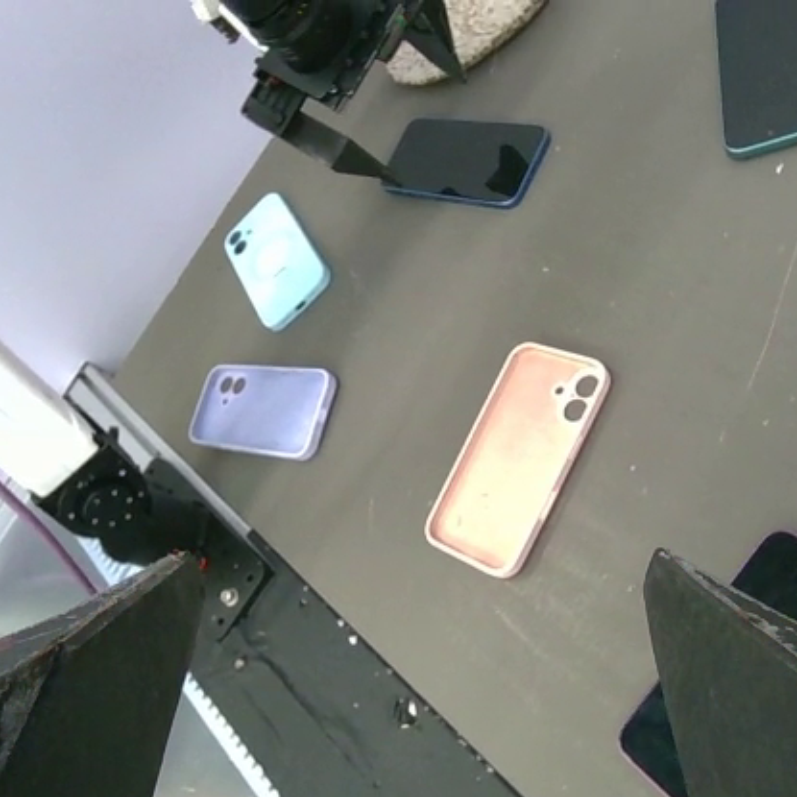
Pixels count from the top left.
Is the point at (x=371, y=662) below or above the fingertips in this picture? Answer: below
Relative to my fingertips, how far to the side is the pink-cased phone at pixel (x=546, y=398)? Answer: right 7.4 centimetres
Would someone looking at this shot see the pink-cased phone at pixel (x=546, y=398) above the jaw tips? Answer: yes
